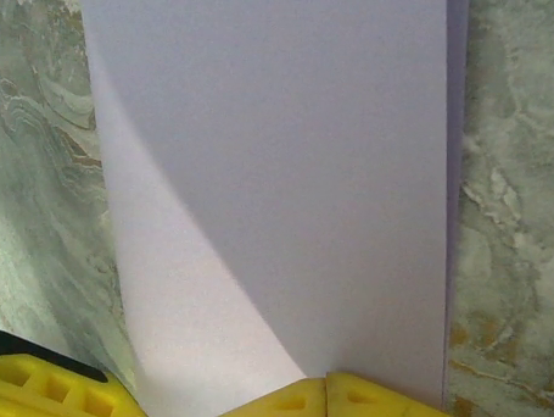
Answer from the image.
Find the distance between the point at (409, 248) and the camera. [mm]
77
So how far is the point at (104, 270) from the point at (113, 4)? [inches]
3.1
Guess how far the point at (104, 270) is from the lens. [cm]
15.5
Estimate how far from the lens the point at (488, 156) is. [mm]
67
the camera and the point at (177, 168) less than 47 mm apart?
nope
